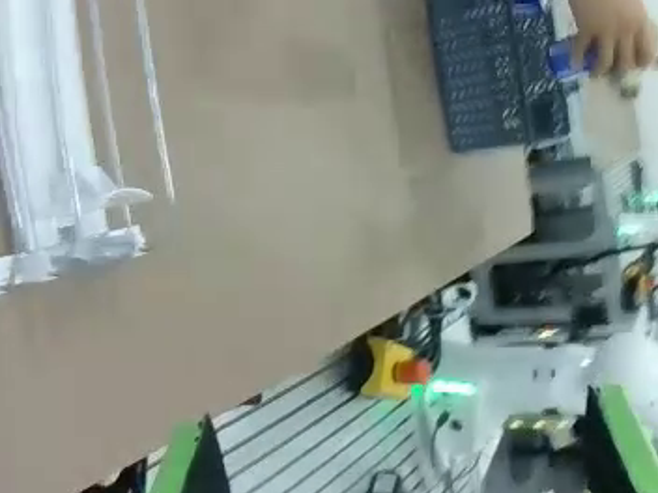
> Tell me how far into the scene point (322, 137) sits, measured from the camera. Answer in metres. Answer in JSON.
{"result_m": 0.685}
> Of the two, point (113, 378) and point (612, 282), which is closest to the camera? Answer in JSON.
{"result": "point (113, 378)"}
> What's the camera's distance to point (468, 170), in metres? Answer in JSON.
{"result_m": 0.984}
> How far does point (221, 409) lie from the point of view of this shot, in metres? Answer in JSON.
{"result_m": 0.548}
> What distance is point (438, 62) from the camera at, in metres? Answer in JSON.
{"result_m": 0.904}
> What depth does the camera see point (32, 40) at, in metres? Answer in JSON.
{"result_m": 0.409}
